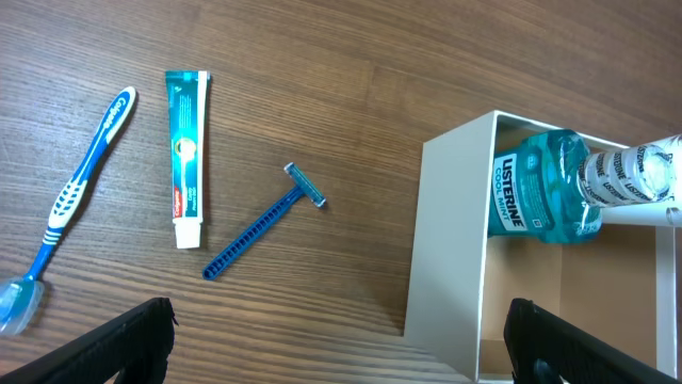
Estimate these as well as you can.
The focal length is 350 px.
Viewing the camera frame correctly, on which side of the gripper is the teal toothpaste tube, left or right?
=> Left
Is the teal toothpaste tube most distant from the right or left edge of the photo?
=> Right
